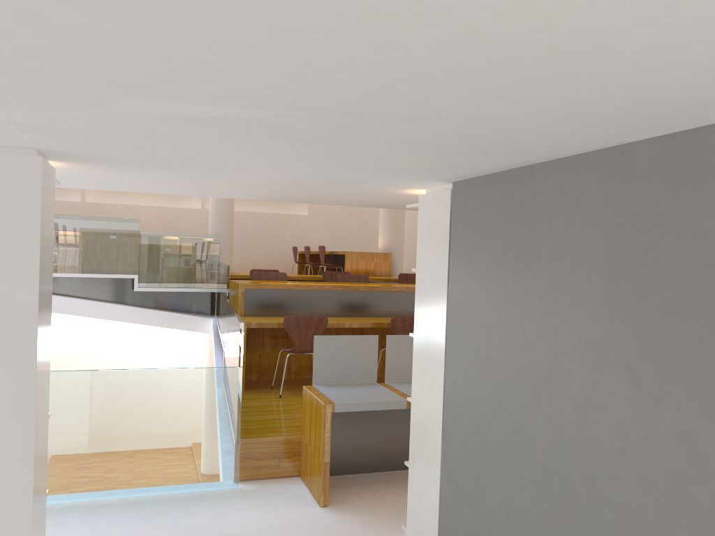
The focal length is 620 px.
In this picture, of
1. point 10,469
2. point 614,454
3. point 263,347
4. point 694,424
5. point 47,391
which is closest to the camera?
point 694,424

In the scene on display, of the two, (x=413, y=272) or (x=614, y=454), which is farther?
(x=413, y=272)

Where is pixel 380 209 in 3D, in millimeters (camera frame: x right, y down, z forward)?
(391, -975, 10353)

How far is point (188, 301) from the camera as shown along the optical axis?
897 centimetres

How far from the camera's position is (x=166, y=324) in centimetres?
860

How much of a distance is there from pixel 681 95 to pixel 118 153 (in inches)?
72.4

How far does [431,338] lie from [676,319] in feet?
4.71

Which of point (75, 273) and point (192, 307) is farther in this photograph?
point (192, 307)

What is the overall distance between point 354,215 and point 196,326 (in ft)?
18.0

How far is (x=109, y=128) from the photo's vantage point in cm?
181

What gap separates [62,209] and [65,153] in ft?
33.6

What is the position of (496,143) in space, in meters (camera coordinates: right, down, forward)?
(0.41, -0.37, 1.82)

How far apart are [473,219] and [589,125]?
3.35 feet

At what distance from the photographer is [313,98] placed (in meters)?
1.38

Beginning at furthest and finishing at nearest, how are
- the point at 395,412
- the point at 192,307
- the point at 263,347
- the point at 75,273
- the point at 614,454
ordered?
the point at 192,307 > the point at 75,273 > the point at 263,347 > the point at 395,412 > the point at 614,454

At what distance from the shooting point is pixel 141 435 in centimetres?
369

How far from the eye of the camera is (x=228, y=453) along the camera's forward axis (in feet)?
12.7

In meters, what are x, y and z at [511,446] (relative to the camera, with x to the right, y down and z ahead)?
(0.56, 0.65, 2.25)

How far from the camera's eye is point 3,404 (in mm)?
2214

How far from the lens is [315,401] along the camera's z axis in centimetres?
379

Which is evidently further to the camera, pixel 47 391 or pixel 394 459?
pixel 394 459

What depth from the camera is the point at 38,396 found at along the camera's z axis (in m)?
2.31

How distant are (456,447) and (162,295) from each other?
6966 millimetres
